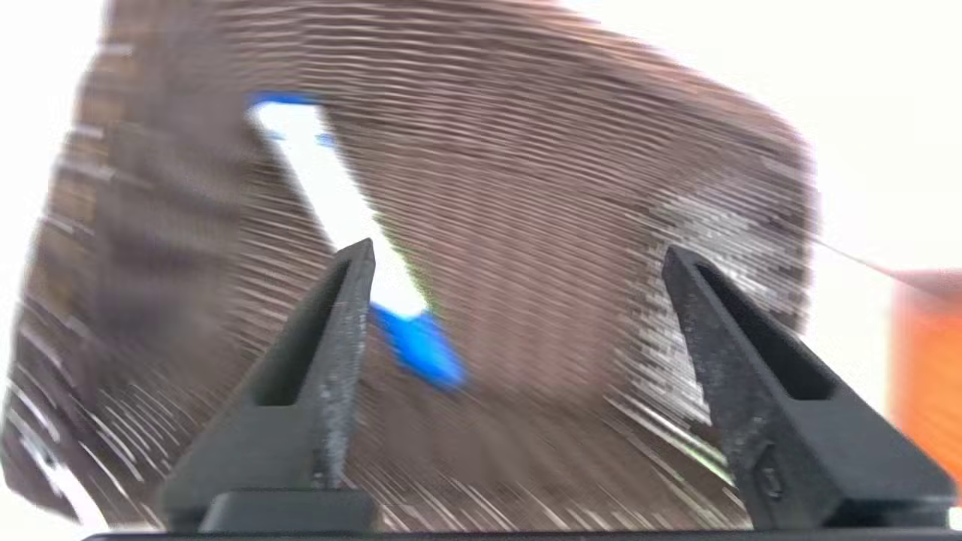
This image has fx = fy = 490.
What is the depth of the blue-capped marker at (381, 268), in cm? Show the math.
Real size ≈ 17.5 cm
Endpoints: (274, 93), (454, 387)
Apparent size = sqrt((454 - 274)^2 + (387 - 93)^2) = 345 px
Depth = focal length * real size / apparent size = 490 * 17.5 / 345 = 24.9 cm
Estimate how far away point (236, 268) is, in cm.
23.0
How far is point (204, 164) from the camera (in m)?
0.21
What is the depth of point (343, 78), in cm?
22.9
